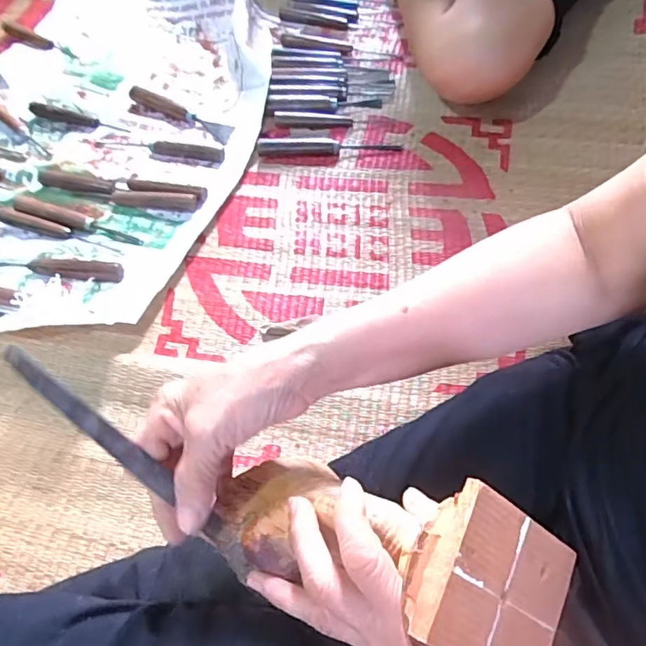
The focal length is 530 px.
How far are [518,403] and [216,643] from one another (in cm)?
25.9

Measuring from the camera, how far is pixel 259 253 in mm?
635

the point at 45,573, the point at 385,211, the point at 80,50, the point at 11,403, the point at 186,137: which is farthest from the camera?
the point at 80,50

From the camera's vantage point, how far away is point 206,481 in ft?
0.975

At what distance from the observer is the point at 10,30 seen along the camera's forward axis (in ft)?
2.748

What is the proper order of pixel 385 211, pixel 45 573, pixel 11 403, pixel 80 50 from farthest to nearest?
pixel 80 50
pixel 385 211
pixel 11 403
pixel 45 573

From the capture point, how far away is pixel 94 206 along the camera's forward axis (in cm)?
67.4

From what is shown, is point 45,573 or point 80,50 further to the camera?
point 80,50

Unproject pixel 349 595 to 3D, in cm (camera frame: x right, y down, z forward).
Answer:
(1.3, 13.9, 27.1)

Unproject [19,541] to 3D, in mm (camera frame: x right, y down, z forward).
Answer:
(-288, 208, 505)

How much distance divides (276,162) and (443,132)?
22.3 cm

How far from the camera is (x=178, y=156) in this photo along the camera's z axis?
0.699m

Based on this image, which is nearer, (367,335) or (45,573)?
(367,335)

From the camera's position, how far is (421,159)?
677mm

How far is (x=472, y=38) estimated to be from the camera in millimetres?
606

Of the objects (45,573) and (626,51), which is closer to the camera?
(45,573)

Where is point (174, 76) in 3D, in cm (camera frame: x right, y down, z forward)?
(-21.5, -35.6, 76.5)

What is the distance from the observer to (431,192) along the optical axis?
0.656 meters

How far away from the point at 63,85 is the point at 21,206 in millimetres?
218

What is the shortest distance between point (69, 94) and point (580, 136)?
0.699m

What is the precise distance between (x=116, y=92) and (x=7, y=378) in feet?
1.402

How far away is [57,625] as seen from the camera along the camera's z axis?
34.8cm

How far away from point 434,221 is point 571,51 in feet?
1.114
